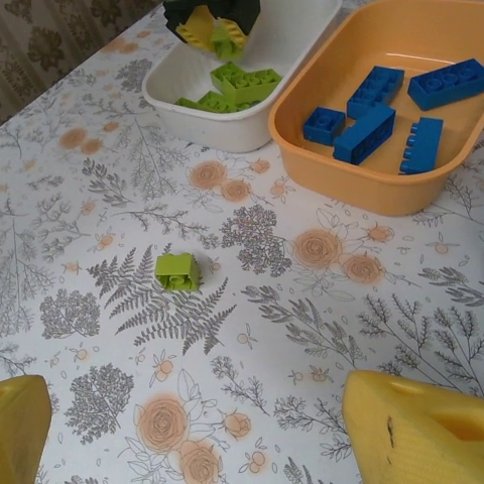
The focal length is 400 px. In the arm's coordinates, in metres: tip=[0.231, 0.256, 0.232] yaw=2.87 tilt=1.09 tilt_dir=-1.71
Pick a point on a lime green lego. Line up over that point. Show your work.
Lime green lego: pixel (175, 271)
Where the gripper would land: (276, 479)
Gap right in the picture ~ -0.060 m
Gap up in the picture ~ 0.152 m
Picture right, in the arm's axes = (cos(yaw), sin(yaw)) = (cos(2.87), sin(2.87)) = (-0.963, 0.268)
Picture up, in the arm's axes = (-sin(yaw), cos(yaw)) = (-0.268, -0.963)
Move = gap right * picture right + gap up * picture up = -0.060 * (-0.963, 0.268) + 0.152 * (-0.268, -0.963) = (0.017, -0.162) m
Goal = tip + move = (0.231, 0.256) + (0.017, -0.162) = (0.248, 0.094) m
Distance to move = sqrt(0.017**2 + (-0.162)**2) = 0.163 m
Already lined up (within 0.02 m)? 0.163 >= 0.02, so no
